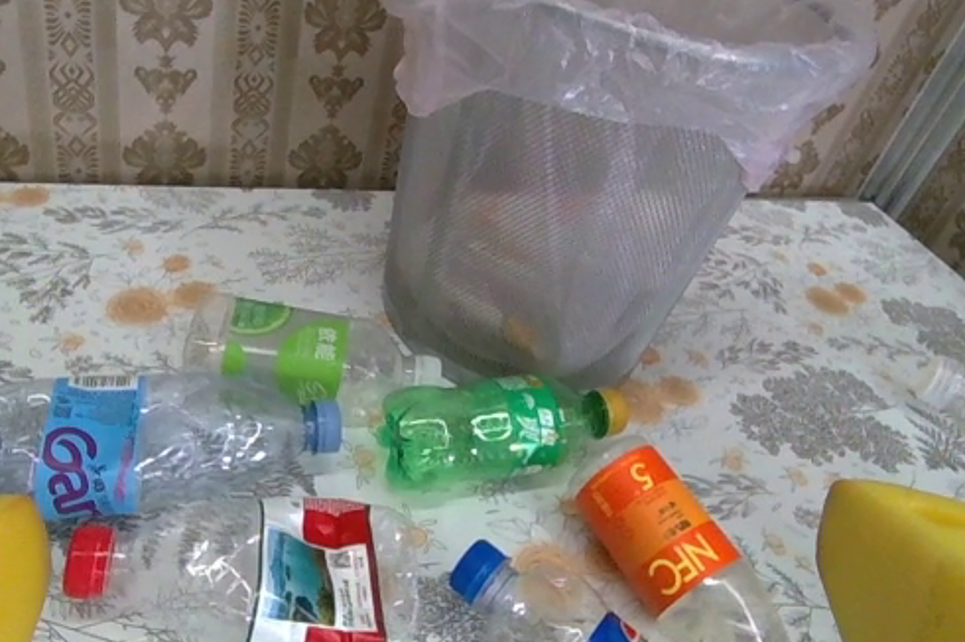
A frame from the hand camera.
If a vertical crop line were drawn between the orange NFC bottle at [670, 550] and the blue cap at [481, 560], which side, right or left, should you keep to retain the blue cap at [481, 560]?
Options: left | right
left
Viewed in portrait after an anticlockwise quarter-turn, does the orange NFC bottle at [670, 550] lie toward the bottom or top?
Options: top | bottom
top
